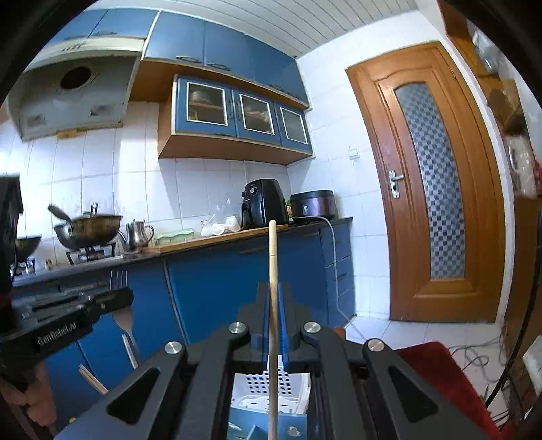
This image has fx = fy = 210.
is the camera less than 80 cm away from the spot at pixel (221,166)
Nope.
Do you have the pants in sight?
Nope.
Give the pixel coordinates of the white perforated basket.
(255,387)
